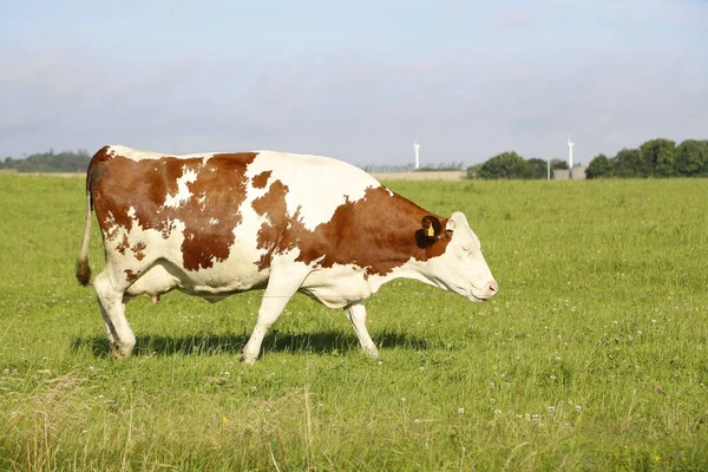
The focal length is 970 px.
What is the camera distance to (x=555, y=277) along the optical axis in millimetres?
19250

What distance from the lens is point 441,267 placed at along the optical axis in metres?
11.8

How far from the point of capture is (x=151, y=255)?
442 inches

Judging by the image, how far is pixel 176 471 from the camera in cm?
638

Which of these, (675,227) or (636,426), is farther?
(675,227)

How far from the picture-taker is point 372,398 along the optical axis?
29.0ft

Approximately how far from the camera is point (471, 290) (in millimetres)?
11828

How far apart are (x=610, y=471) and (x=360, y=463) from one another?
5.32 feet

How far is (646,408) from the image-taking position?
838 cm

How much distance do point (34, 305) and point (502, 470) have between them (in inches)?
518

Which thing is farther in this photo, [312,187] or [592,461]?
[312,187]

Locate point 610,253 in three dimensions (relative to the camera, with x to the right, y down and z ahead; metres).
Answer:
(5.67, 0.38, 21.47)

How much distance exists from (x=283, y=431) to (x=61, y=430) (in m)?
1.57

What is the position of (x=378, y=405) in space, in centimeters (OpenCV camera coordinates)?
(20, 143, 823)

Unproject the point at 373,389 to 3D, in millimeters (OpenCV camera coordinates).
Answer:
(183, 1449, 9148)

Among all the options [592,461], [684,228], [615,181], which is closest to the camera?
[592,461]

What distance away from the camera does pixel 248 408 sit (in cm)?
804

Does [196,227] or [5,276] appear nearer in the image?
[196,227]

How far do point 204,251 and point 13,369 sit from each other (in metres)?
2.54

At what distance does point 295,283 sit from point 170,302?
765cm

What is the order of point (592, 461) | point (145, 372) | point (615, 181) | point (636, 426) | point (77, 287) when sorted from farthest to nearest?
1. point (615, 181)
2. point (77, 287)
3. point (145, 372)
4. point (636, 426)
5. point (592, 461)

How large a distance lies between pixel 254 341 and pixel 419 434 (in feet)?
15.4

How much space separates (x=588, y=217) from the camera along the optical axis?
2778 centimetres
